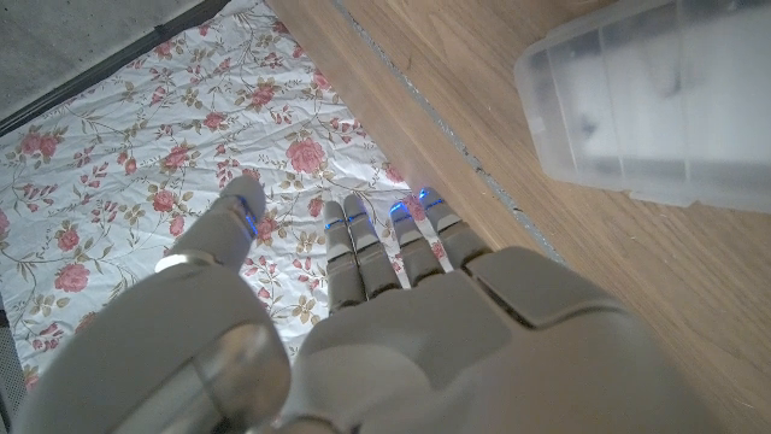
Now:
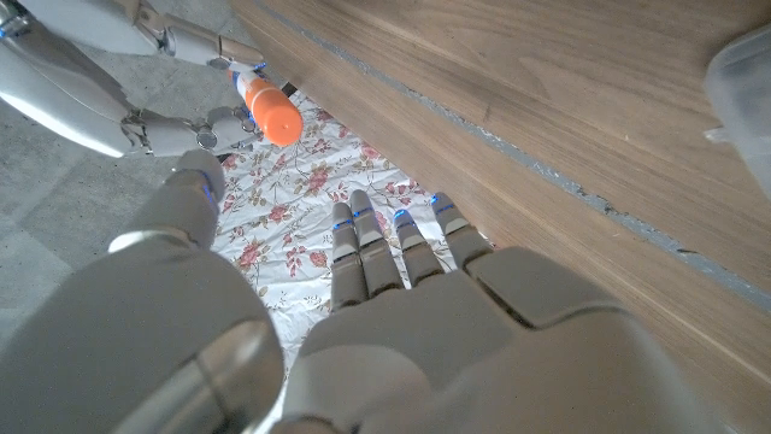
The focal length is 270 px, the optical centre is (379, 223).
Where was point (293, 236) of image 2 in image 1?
[227, 148]
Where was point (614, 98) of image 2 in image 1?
[483, 71]
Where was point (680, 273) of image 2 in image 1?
[514, 228]
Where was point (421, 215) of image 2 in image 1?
[358, 156]
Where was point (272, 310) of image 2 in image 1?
[196, 216]
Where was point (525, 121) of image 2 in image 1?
[433, 77]
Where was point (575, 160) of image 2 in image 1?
[462, 122]
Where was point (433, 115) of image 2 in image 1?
[371, 53]
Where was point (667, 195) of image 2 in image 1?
[509, 162]
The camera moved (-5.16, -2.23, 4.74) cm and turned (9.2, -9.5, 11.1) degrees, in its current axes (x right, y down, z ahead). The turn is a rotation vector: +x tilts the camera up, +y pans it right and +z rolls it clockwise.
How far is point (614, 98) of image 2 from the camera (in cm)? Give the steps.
Match in image 1: (483, 71)
Lens distortion: small, but non-square pixels can throw off triangulation
Depth by eye ≈ 17.6 cm
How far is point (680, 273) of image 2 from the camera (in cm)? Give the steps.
Match in image 1: (514, 228)
Lens distortion: small
With the camera's turn undone = (514, 228) rotated by (-9.2, 9.5, -11.1) degrees = (580, 241)
Shift in x = 580 - 680 = -100 px
Pixels from centre = 580 - 379 = 201 px
Depth = (focal length × move right - pixels from centre × move ahead) / shift = (270 × (-5.16) - 201 × 4.74) / (-100) = (-1393.2 - 952.74) / (-100) = -2345.94 / (-100) = 23.5 cm
